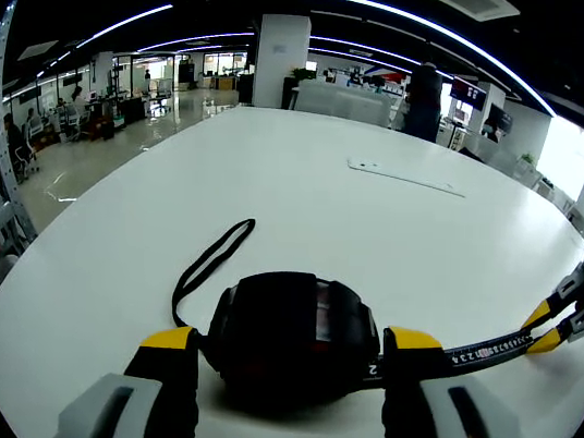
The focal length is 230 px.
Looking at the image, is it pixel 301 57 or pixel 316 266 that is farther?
pixel 301 57

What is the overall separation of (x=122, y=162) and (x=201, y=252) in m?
2.805

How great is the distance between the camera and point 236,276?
0.635 ft

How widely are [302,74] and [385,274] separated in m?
3.603

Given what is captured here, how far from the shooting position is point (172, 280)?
7.01 inches

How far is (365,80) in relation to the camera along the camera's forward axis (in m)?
4.599

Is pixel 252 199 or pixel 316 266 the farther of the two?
pixel 252 199

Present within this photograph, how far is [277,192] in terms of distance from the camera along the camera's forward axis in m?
0.320

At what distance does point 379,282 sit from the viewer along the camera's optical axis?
0.664 ft

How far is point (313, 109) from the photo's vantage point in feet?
3.225

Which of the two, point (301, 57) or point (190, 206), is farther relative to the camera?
point (301, 57)

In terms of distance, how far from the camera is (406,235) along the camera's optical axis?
269 mm

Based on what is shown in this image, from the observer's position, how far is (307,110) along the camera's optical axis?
994mm

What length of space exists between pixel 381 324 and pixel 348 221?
14.2cm

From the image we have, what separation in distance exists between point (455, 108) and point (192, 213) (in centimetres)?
370.3

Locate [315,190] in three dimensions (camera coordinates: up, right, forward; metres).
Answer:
(0.043, 0.034, 0.337)

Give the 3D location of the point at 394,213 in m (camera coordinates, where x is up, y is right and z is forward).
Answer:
(0.009, 0.150, 0.312)

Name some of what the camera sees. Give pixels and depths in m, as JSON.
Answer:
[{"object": "case", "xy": [292, 335], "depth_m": 0.072}]
